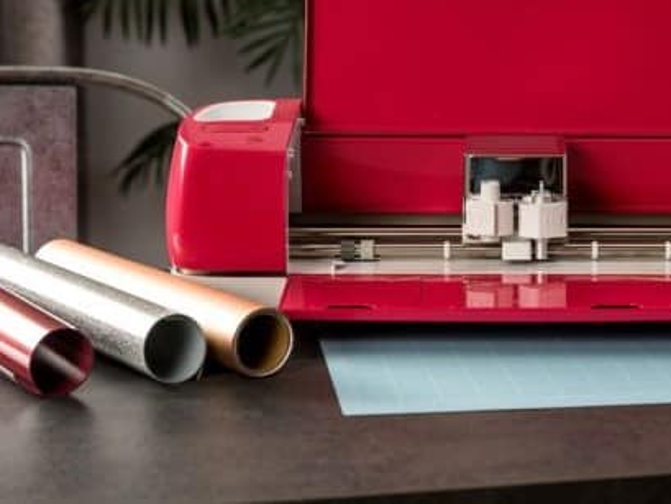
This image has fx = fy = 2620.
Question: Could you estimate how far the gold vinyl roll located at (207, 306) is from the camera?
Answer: Roughly 159 centimeters.

